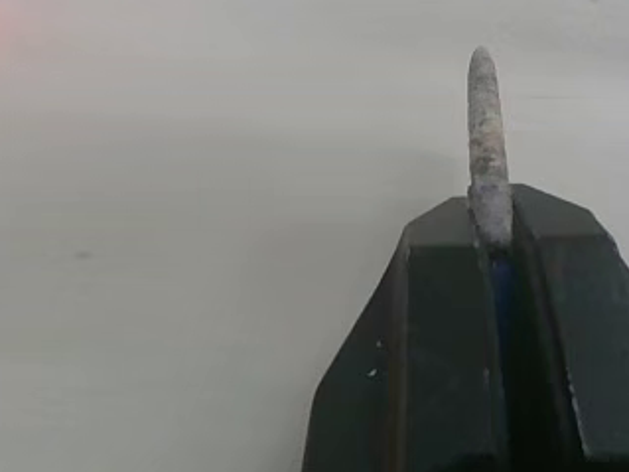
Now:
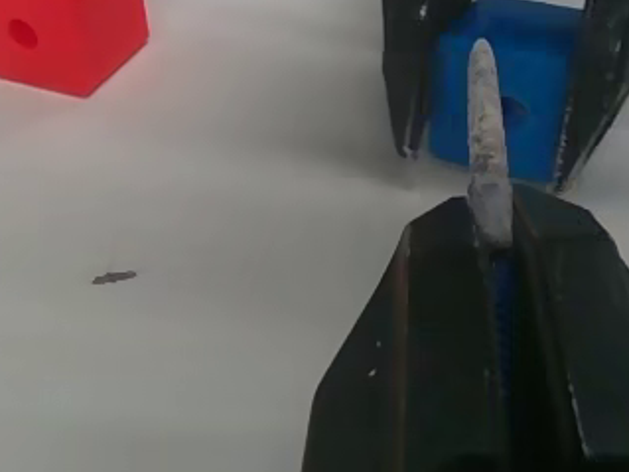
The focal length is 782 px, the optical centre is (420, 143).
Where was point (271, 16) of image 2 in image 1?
out of view
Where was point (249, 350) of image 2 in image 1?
[137, 389]
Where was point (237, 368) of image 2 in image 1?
[122, 415]
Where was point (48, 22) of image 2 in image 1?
out of view
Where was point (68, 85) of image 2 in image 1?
out of view
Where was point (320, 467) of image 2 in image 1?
on the gripper
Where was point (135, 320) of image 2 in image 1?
out of view
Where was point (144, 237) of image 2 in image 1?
out of view
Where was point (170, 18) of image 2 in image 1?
out of view
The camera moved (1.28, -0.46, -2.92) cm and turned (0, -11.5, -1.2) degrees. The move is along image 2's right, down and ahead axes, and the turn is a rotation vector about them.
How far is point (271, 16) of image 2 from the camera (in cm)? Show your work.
Match in image 1: out of view, so can't triangulate
Estimated depth ≈ 22.0 cm
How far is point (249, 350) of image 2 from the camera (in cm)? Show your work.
Match in image 1: (137, 389)
Lens distortion: small
With the camera's turn undone = (137, 389) rotated by (0, 11.5, 1.2) degrees = (300, 373)
Parallax in x = 300 - 249 = 51 px
Pixels from centre = 300 - 420 = -120 px
Depth = (focal length × move right - pixels from centre × move ahead) / parallax = (782 × 1.28 - (-120) × (-2.92)) / 51 = (1000.96 - 350.4) / 51 = 650.56 / 51 = 12.8 cm
